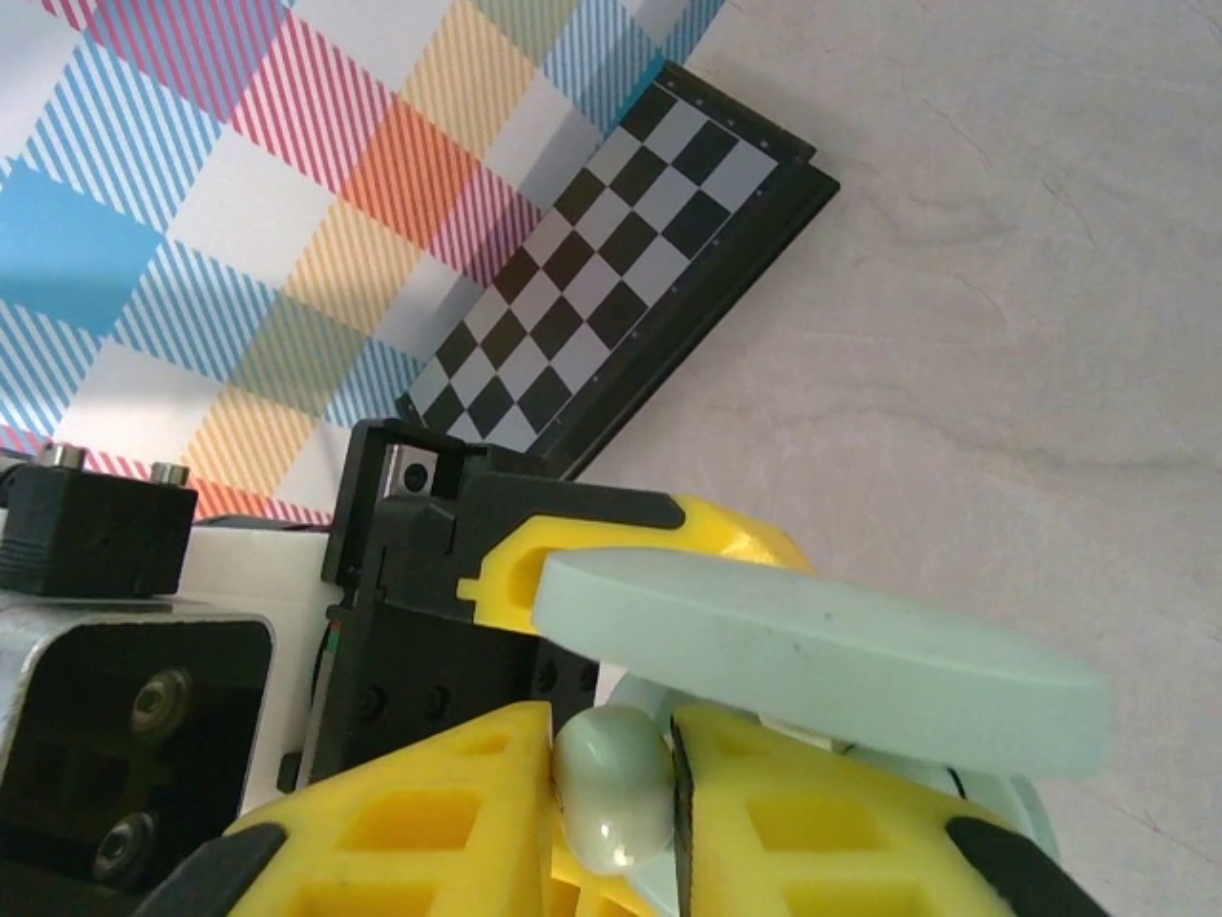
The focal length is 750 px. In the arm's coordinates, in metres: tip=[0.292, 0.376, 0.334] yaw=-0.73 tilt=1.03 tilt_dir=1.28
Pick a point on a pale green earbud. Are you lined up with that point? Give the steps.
Pale green earbud: at (615, 784)
Where the gripper would land if it went straight down: (614, 744)
Error right in the picture ≈ 0.007 m
Error up in the picture ≈ -0.005 m
Picture right, in the arm's axes = (cos(yaw), sin(yaw)) = (cos(-0.73), sin(-0.73)) = (0.745, -0.667)
Picture up, in the arm's axes = (-sin(yaw), cos(yaw)) = (0.667, 0.745)
Move = error right × picture right + error up × picture up = 0.007 × (0.745, -0.667) + (-0.005) × (0.667, 0.745) = (0.002, -0.008) m
Target = tip + move = (0.292, 0.376) + (0.002, -0.008) = (0.294, 0.368) m
Length of the move = √(0.002² + (-0.008)²) = 0.008 m
Lined up (within 0.02 m)? 0.008 < 0.02, so yes
